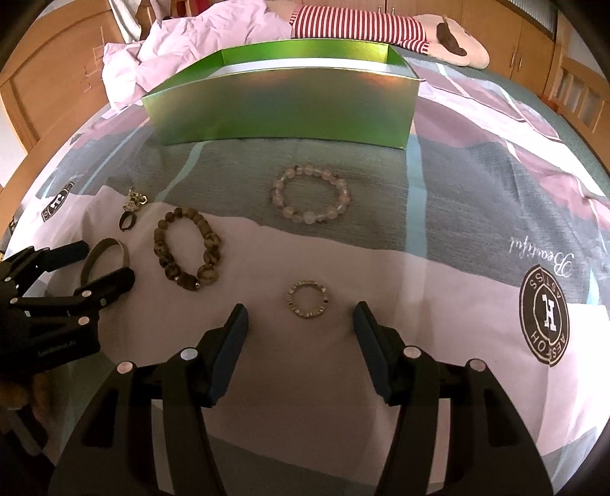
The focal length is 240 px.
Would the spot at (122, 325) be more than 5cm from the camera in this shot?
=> yes
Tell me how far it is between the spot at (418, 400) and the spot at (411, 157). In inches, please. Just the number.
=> 7.7
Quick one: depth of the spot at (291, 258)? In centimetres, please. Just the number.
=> 13.8
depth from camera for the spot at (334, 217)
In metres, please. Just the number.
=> 0.152
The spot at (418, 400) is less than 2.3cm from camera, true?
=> no
